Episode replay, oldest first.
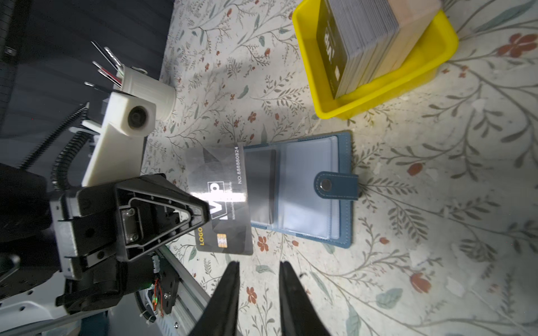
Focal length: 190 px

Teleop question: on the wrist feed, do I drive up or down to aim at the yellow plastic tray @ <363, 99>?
Up.
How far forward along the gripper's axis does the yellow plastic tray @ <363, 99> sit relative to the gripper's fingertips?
Approximately 9.1cm.
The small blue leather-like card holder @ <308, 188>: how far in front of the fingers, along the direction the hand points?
Approximately 10.6cm.
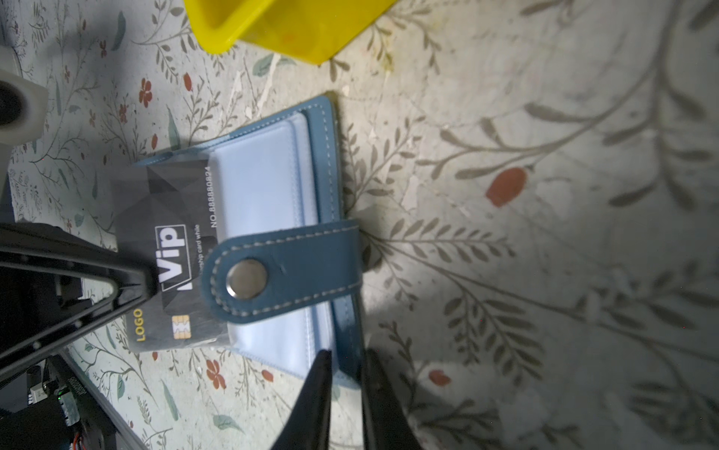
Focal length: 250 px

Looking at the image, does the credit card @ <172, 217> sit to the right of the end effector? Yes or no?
No.
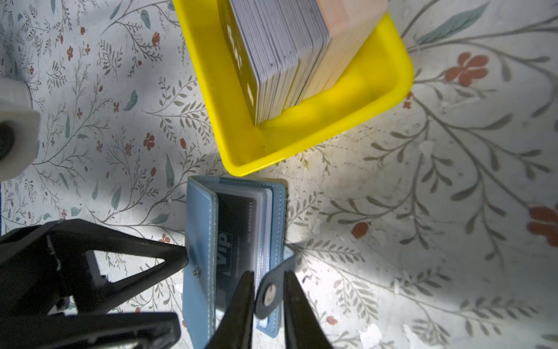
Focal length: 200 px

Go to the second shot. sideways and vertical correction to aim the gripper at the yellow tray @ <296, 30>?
1.5cm to the left; 10.0cm up.
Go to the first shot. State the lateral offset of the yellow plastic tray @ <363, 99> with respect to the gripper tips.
7.9cm to the right.
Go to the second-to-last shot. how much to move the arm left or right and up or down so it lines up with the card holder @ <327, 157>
0.8cm to the left; 6.6cm up.
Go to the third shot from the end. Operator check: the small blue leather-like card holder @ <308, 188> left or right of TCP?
Right.
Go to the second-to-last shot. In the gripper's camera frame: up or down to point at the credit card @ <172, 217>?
Up.
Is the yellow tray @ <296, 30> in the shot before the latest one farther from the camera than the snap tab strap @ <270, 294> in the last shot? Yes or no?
No.
